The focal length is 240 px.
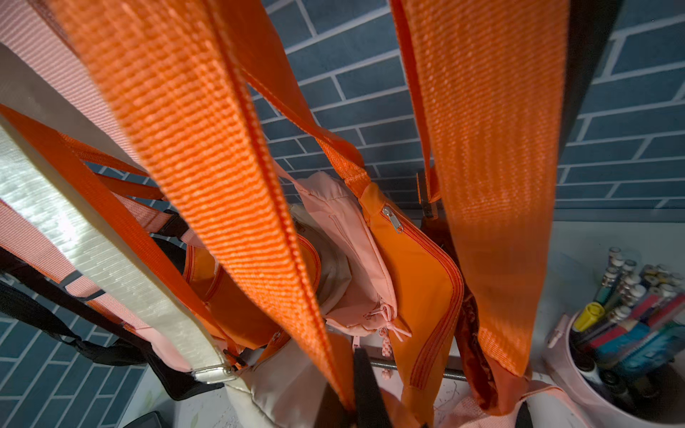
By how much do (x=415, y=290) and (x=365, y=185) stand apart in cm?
14.2

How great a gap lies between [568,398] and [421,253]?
230 mm

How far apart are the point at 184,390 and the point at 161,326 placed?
0.277 m

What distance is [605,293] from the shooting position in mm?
209

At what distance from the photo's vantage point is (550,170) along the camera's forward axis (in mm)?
75

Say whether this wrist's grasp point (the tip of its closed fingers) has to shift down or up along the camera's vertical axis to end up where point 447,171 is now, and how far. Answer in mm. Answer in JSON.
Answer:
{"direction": "up", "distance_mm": 66}

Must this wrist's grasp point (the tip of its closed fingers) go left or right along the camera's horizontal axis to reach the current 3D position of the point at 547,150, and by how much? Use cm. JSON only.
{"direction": "right", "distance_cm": 6.0}

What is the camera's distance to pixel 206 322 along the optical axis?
0.670ft

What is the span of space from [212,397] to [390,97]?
2.060ft

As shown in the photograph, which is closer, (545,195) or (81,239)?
(545,195)

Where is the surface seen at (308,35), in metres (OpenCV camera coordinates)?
(-0.045, -0.206, 0.285)

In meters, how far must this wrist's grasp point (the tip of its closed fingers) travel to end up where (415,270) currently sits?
0.218

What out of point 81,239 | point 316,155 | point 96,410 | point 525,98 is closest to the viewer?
point 525,98

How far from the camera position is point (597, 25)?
7.7 cm

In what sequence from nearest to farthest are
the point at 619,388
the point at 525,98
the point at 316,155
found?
the point at 525,98 → the point at 619,388 → the point at 316,155

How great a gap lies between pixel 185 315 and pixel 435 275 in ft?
0.794

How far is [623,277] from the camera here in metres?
0.193

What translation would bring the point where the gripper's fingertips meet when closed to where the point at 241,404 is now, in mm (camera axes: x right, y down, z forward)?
(-103, 116, 139)

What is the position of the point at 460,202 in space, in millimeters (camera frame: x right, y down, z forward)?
(41, -6, 86)

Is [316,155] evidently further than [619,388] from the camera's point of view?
Yes

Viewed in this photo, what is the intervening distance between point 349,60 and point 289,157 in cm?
24.1

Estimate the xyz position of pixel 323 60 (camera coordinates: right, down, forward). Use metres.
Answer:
(-0.028, -0.192, 0.305)

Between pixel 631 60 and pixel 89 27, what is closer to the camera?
pixel 89 27

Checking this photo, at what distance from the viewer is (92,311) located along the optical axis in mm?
281

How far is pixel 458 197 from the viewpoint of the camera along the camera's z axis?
0.084m

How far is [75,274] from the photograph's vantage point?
22.5cm

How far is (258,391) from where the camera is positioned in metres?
0.237
